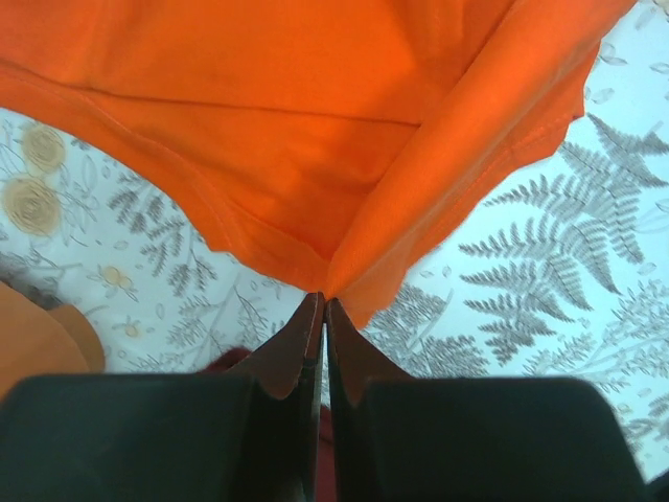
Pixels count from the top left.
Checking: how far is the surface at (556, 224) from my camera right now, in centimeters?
23.5 cm or so.
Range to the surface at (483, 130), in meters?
Its depth is about 0.166 m.
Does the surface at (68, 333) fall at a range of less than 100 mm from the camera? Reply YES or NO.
NO.
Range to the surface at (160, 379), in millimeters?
Its depth is about 34 mm.
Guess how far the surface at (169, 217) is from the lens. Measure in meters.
The surface at (169, 217) sits about 0.254 m away.
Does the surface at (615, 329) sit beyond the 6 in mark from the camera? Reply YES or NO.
YES.
